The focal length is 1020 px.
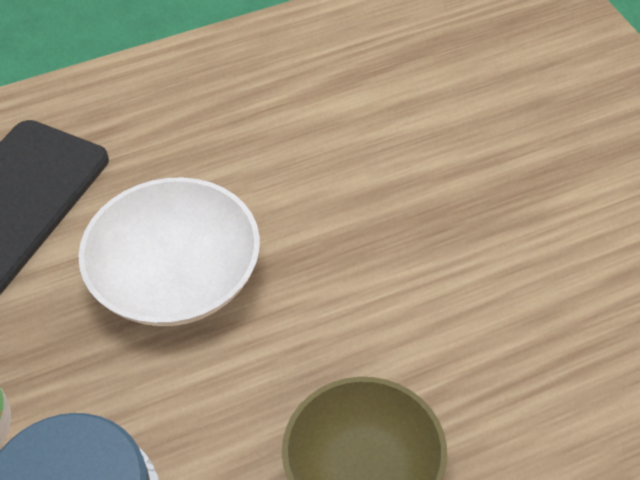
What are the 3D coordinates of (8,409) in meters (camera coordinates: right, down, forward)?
(-0.164, 0.089, 0.536)

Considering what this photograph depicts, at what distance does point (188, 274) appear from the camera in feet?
1.926

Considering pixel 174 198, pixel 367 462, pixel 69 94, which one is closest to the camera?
pixel 367 462

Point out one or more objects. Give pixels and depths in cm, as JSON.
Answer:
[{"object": "bowl", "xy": [169, 251], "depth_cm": 59.7}]

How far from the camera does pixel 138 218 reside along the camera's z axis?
0.599 metres

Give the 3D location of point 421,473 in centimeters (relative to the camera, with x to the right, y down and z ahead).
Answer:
(5.0, 11.6, 50.3)

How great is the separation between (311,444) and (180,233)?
16.0 cm

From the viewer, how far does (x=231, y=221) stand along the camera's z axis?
59.3cm

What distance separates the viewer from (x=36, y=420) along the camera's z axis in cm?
53.7

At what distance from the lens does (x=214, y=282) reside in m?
0.583

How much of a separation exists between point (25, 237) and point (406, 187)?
23.1cm

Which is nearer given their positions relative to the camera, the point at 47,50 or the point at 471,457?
the point at 471,457

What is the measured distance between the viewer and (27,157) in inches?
25.17

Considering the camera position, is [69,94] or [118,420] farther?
[69,94]

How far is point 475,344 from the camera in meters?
0.559

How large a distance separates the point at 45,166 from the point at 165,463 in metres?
0.217

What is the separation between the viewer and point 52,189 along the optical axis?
0.623m

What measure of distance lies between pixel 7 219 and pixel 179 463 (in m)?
0.193
